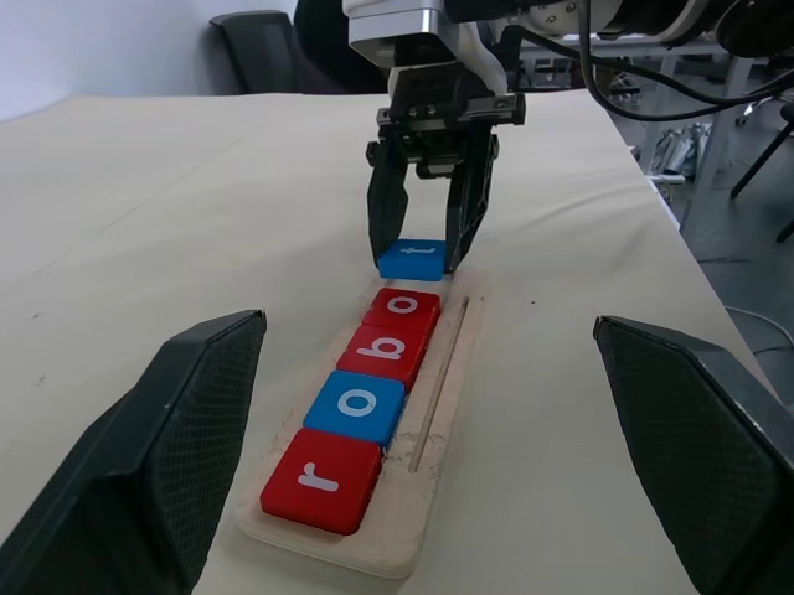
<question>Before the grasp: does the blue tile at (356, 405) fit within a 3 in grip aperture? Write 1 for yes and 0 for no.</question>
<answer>1</answer>
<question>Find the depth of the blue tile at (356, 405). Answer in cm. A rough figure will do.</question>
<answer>18</answer>
